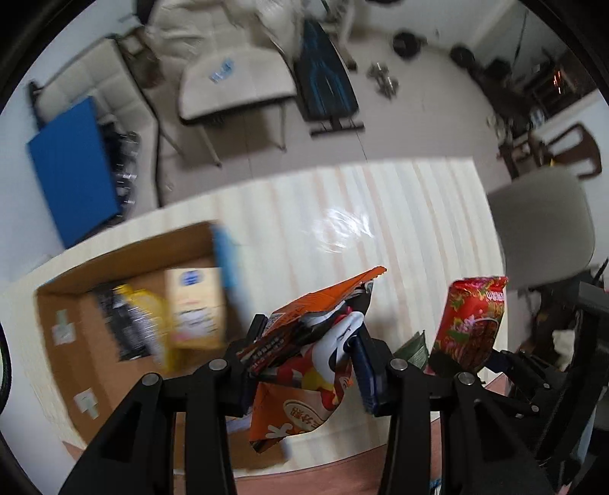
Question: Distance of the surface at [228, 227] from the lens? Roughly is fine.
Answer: 11 inches

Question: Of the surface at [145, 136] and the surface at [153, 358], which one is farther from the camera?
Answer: the surface at [145, 136]

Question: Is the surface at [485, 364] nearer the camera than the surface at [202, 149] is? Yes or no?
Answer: yes

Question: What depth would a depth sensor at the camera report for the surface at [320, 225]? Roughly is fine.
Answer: 12 inches

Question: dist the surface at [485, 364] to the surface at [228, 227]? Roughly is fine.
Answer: 13 inches

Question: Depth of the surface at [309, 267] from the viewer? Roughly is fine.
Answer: 12 inches

